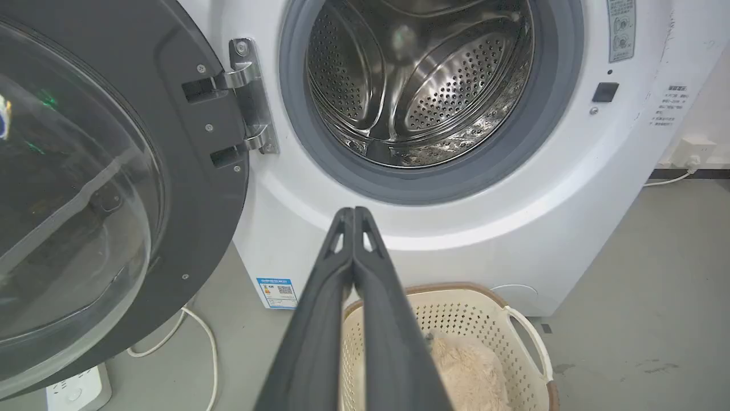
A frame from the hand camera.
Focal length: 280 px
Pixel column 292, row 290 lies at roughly 55.8 centimeters from the camera.
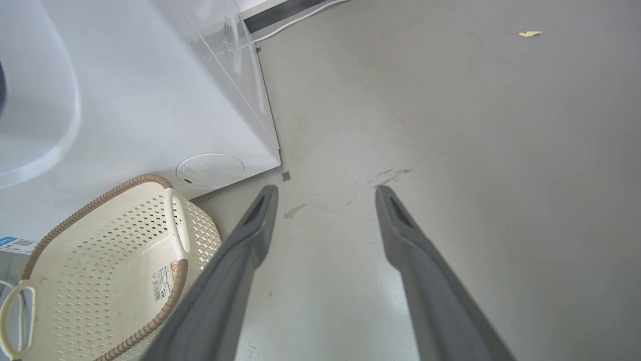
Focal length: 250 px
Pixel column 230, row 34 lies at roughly 46.8 centimeters from the camera.
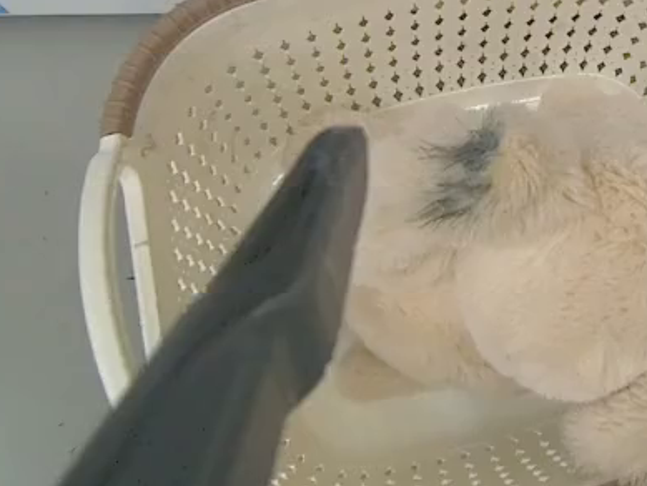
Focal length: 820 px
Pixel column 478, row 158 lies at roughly 25.3 centimeters from the camera.
